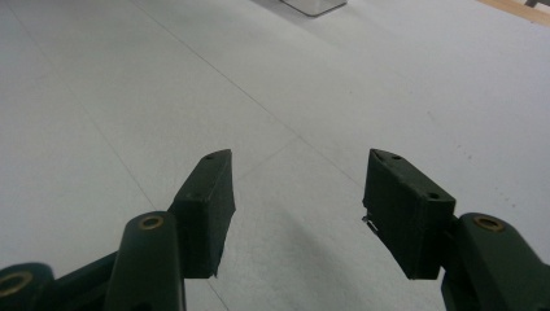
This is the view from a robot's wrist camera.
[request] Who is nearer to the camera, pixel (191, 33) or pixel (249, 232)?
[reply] pixel (249, 232)
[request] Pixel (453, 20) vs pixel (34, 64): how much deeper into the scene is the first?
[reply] 7.7 cm
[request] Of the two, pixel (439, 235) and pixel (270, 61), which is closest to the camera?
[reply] pixel (439, 235)
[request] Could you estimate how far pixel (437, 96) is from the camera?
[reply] 21.2 cm
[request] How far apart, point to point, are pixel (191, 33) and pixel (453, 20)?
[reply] 26.1 cm
